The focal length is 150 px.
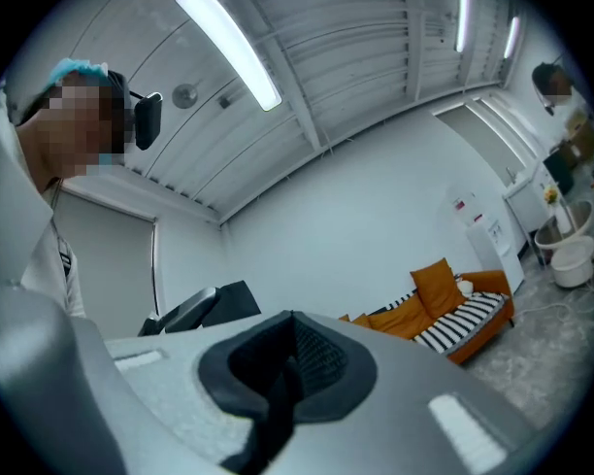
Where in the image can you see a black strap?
[273,418]

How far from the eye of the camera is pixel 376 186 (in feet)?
5.603

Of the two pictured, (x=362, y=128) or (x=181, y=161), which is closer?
(x=181, y=161)

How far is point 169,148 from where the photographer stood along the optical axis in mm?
1173

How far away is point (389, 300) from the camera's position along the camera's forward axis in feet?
4.450

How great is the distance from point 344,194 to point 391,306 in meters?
1.444

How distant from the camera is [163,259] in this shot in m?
1.239

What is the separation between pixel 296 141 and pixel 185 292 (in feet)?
7.924

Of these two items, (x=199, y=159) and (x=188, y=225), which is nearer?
(x=199, y=159)

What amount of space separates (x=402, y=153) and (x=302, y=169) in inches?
59.26

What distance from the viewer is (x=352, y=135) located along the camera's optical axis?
200.6 centimetres

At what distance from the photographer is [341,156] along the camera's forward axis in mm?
1995

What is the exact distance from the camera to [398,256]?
1432 millimetres

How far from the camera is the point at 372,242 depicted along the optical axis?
5.188 feet

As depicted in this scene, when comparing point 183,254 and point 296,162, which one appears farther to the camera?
point 296,162

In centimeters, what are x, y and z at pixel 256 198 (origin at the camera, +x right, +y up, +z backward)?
(-68.7, 66.8, -240.4)

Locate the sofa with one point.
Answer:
(468, 306)

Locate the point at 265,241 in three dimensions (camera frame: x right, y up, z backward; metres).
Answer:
(-0.466, -0.057, -2.121)

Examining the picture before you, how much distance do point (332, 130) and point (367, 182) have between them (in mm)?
965
